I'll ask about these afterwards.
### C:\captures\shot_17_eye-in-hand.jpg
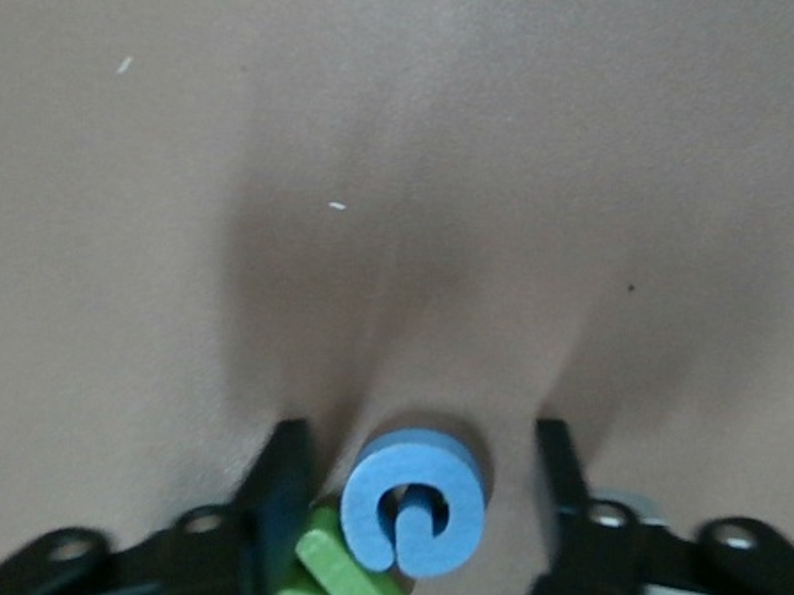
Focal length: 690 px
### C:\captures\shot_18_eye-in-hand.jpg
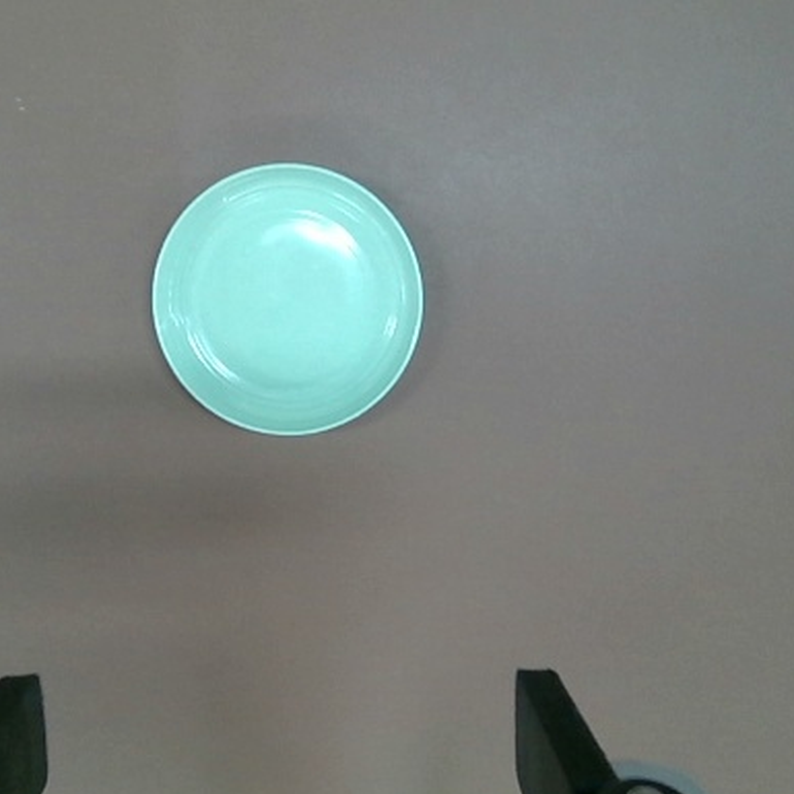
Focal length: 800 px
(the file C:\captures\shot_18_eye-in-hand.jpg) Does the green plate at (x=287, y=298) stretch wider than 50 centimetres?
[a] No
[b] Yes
[a]
